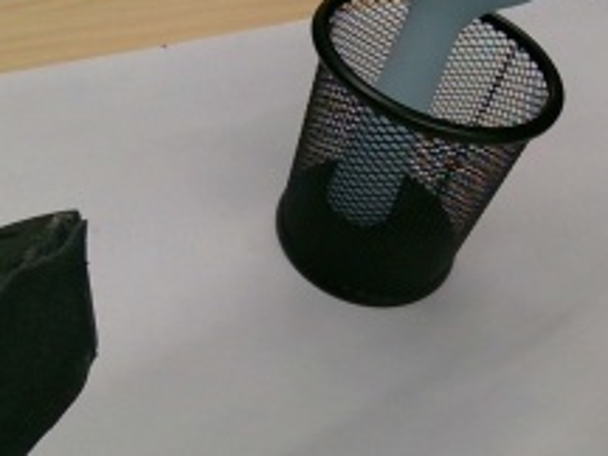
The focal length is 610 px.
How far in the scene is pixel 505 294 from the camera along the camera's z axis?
27.2cm

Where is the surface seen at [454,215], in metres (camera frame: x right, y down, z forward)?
(0.055, -0.005, 0.221)

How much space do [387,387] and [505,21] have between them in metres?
0.149

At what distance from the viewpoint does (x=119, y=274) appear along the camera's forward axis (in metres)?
0.244

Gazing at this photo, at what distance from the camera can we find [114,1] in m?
0.402

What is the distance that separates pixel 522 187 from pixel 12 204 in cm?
24.5

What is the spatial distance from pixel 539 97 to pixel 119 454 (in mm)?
189

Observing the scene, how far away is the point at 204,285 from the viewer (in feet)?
0.811

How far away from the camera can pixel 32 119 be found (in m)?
0.291

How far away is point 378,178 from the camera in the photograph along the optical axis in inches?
8.16

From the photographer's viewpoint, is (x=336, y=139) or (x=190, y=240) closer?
(x=336, y=139)

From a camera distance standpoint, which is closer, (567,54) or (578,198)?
(578,198)

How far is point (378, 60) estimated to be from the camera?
0.254 m

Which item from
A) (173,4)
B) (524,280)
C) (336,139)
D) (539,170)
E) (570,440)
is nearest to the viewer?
(336,139)

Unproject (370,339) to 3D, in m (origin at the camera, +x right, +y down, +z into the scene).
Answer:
(0.027, 0.045, 0.244)

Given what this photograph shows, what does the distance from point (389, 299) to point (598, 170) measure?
0.175 meters

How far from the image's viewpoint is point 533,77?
223 millimetres
